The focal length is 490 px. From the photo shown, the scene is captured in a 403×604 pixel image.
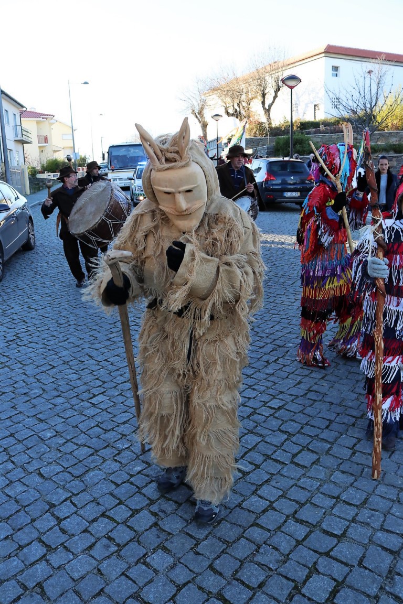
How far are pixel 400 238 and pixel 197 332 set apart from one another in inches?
57.8

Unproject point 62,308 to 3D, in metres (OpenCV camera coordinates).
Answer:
(-1.91, 0.09, 6.67)

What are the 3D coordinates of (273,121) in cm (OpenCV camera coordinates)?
(563, -1407, 3797)

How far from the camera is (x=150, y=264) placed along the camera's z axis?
8.48ft

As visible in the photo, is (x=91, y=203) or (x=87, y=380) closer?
(x=87, y=380)

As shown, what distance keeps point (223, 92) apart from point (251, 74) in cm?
250

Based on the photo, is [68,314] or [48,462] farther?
[68,314]

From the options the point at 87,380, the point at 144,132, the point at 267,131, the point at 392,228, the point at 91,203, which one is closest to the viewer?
the point at 144,132

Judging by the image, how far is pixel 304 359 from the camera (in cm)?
460

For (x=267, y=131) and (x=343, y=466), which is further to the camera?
(x=267, y=131)

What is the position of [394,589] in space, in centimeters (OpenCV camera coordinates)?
(88, 131, 222)

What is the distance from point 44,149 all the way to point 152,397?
211 ft

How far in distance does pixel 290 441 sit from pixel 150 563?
1.38 metres

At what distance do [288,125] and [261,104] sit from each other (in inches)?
203

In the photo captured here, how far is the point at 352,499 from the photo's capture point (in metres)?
2.82

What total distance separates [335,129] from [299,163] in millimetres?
17306

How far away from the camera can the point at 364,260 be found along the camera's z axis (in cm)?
312

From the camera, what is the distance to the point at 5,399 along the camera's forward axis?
163 inches

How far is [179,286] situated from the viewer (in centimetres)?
228

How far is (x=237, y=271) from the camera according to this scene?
2.32m

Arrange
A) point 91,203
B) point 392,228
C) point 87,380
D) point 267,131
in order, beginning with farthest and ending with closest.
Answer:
point 267,131 > point 91,203 > point 87,380 > point 392,228

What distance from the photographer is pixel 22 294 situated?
24.2ft

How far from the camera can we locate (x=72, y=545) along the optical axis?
100 inches
